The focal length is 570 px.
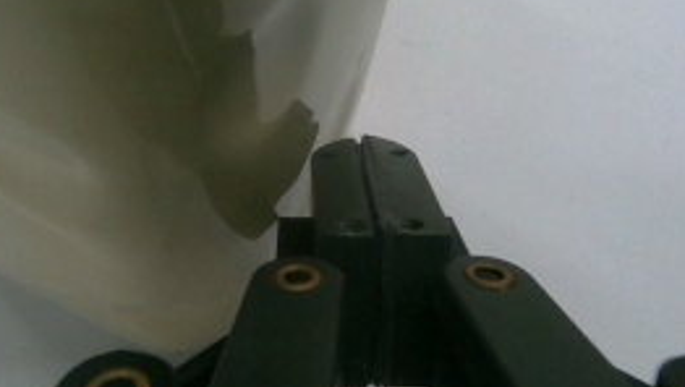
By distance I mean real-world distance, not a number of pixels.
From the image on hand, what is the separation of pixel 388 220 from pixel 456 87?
0.106m

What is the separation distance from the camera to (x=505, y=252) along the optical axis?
5.92 inches

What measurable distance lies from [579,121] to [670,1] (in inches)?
3.06

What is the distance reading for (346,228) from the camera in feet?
0.265

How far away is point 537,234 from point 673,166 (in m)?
0.053

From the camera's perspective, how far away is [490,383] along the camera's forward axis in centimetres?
6.0

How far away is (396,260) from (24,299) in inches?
3.72

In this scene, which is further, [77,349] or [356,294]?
[77,349]

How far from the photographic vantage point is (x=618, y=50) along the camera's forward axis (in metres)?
0.194

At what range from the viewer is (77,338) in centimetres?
12.2

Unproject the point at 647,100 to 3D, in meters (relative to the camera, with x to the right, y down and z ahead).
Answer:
(0.096, -0.030, 0.185)

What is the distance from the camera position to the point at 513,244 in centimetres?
15.2

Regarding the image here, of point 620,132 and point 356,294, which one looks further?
point 620,132

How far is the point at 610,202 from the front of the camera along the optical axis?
0.163m

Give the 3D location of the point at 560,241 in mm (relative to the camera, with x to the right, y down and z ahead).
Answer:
(57, 12, 155)

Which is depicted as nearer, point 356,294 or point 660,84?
point 356,294

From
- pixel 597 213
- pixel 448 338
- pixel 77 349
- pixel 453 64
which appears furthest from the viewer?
pixel 453 64

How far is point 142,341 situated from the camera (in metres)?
0.110

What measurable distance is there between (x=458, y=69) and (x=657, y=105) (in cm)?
6.4

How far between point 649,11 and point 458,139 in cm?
10.1

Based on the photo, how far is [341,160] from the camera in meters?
0.103

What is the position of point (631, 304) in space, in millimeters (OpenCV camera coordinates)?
(72, 27, 149)

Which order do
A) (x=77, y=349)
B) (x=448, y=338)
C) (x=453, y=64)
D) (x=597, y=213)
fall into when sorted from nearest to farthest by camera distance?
(x=448, y=338)
(x=77, y=349)
(x=597, y=213)
(x=453, y=64)
